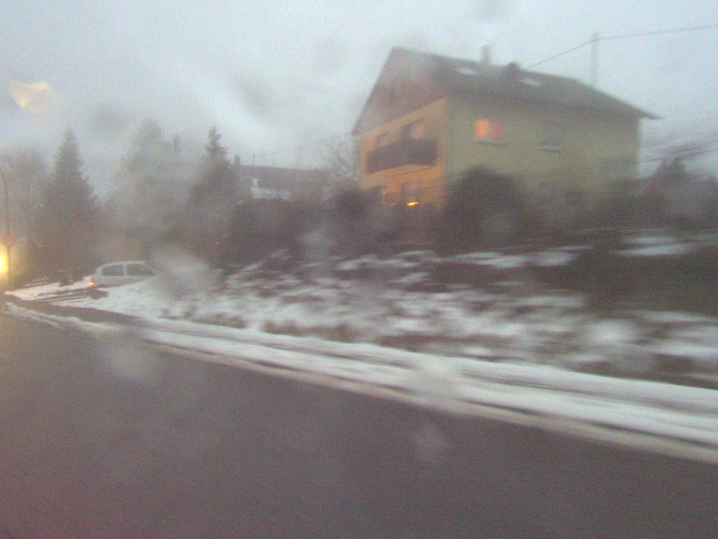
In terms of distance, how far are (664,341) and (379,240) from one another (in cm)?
559

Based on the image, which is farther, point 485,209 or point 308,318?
point 308,318

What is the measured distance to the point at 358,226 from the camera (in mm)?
10814

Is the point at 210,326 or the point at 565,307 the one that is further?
the point at 210,326

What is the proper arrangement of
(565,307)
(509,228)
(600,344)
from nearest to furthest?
(600,344) → (565,307) → (509,228)

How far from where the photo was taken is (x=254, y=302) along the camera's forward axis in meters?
11.3

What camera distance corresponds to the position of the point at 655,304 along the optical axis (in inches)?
249

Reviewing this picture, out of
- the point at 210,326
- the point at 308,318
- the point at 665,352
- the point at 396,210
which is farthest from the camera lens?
the point at 210,326

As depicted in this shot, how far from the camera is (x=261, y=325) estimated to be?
10.3 metres

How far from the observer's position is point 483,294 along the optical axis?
26.1 feet

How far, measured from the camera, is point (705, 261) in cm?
626

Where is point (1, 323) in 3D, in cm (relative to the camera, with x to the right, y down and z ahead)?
(-974, 143, 1350)

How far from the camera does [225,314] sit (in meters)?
11.3

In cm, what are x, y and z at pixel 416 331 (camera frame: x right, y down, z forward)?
(90, 96, 794)

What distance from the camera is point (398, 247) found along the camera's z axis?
10054 mm

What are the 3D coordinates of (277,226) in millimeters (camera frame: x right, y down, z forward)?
(-1936, -1004, 11868)

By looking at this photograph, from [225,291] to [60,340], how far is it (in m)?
3.68

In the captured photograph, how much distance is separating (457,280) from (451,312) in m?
0.75

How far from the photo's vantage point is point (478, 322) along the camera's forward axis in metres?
7.54

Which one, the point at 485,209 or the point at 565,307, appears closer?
the point at 565,307

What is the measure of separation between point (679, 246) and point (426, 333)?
3.58 meters

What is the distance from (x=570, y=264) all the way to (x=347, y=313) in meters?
3.85

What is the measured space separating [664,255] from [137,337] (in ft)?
29.6
